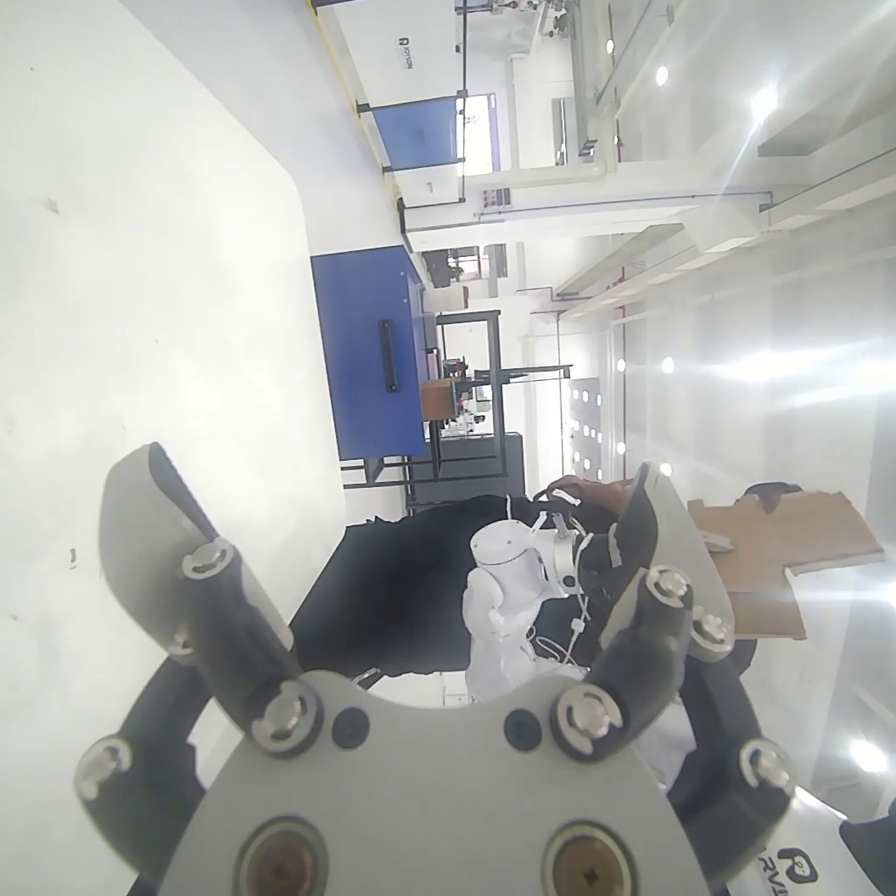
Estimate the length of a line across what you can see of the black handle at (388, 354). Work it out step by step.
Actual size ≈ 13.7 cm
Edges: (385, 319), (392, 392)
Apparent size = √((392 − 385)² + (392 − 319)²) = 73 px
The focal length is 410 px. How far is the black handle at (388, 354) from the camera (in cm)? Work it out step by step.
Depth = focal length × actual size ÷ apparent size = 410 × 13.7 ÷ 73 = 76.9 cm
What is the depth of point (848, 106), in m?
3.513
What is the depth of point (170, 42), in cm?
133.1
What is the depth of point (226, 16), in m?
1.685
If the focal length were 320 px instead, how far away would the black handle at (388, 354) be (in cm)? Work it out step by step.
Depth = focal length × actual size ÷ apparent size = 320 × 13.7 ÷ 73 = 60.1 cm
